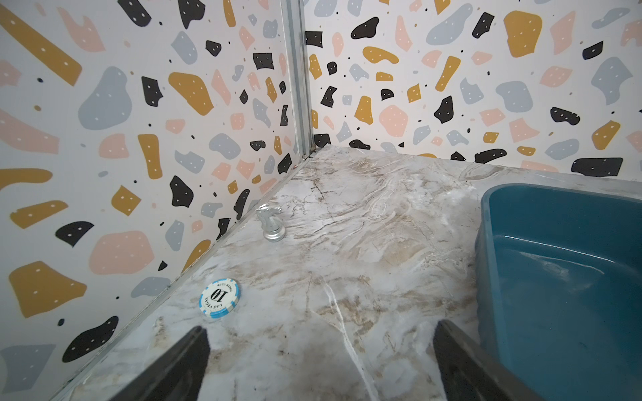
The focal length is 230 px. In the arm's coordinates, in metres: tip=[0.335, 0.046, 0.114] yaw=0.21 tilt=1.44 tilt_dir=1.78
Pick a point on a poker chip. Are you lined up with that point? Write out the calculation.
Poker chip: pixel (219, 298)
Where the gripper would land if lowered straight down: below the picture
Offset right in the picture ≈ -0.105 m
Offset up in the picture ≈ 0.092 m
Picture right, in the arm's axes = (cos(yaw), sin(yaw)) = (cos(0.21), sin(0.21)) = (0.978, 0.208)
Picture up, in the arm's axes = (-sin(yaw), cos(yaw)) = (-0.208, 0.978)
Move = offset right × picture right + offset up × picture up = -0.105 × (0.978, 0.208) + 0.092 × (-0.208, 0.978) = (-0.122, 0.068) m
Target = tip + move = (0.335, 0.046) + (-0.122, 0.068) = (0.213, 0.114) m
Length of the move = √((-0.122)² + 0.068²) = 0.140 m
Lined up (within 0.02 m)? 0.140 ≥ 0.02, so no
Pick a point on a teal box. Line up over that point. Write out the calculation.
Teal box: pixel (563, 277)
Where the gripper would land if lowered straight down: below the picture
Offset right in the picture ≈ 0.234 m
Offset up in the picture ≈ 0.093 m
Picture right, in the arm's axes = (cos(yaw), sin(yaw)) = (cos(0.21), sin(0.21)) = (0.978, 0.208)
Picture up, in the arm's axes = (-sin(yaw), cos(yaw)) = (-0.208, 0.978)
Move = offset right × picture right + offset up × picture up = 0.234 × (0.978, 0.208) + 0.093 × (-0.208, 0.978) = (0.210, 0.140) m
Target = tip + move = (0.335, 0.046) + (0.210, 0.140) = (0.545, 0.186) m
Length of the move = √(0.210² + 0.140²) = 0.252 m
Lined up already (within 0.02 m)? 0.252 ≥ 0.02, so no
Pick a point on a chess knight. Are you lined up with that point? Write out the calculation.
Chess knight: pixel (270, 222)
Where the gripper would land if lowered straight down: below the picture
Offset right in the picture ≈ -0.063 m
Offset up in the picture ≈ 0.175 m
Picture right, in the arm's axes = (cos(yaw), sin(yaw)) = (cos(0.21), sin(0.21)) = (0.978, 0.208)
Picture up, in the arm's axes = (-sin(yaw), cos(yaw)) = (-0.208, 0.978)
Move = offset right × picture right + offset up × picture up = -0.063 × (0.978, 0.208) + 0.175 × (-0.208, 0.978) = (-0.098, 0.158) m
Target = tip + move = (0.335, 0.046) + (-0.098, 0.158) = (0.237, 0.204) m
Length of the move = √((-0.098)² + 0.158²) = 0.186 m
Lined up (within 0.02 m)? 0.186 ≥ 0.02, so no
